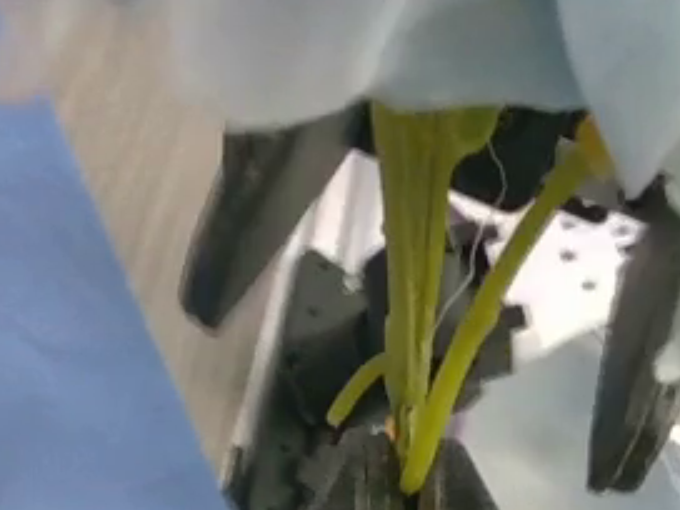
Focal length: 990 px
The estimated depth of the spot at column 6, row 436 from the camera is 17.1 inches.
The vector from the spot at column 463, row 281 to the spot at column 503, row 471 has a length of 10.7 inches.
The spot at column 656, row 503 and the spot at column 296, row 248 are 16.3 inches apart.
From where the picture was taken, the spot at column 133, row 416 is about 19.2 inches away.
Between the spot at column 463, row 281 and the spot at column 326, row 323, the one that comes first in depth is the spot at column 463, row 281.
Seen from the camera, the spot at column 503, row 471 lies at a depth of 26.8 inches.
